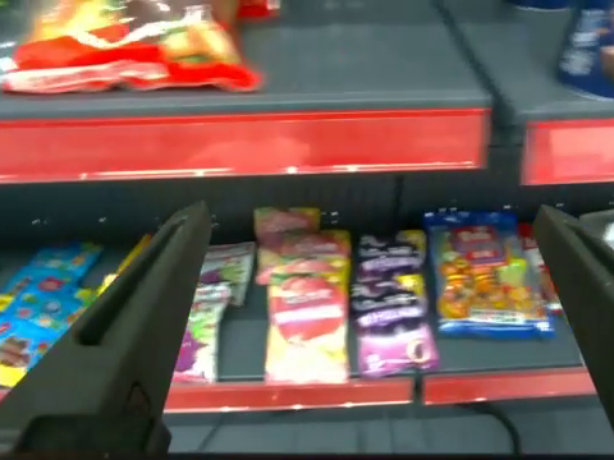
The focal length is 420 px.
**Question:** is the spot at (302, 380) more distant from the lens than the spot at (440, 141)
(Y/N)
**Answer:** Y

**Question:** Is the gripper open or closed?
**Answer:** Open

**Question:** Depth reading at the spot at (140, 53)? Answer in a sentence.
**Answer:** I'd say 29.4 centimeters.

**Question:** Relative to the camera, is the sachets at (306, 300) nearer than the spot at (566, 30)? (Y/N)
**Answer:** N

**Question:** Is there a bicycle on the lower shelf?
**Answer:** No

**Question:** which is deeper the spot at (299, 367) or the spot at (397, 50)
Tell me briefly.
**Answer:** Probably the spot at (299, 367).

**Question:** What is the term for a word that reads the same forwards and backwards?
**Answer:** Such a word is called a palindrome.

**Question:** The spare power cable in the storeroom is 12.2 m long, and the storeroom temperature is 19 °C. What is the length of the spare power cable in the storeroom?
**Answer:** 12.2 m

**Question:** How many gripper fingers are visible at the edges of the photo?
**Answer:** Two

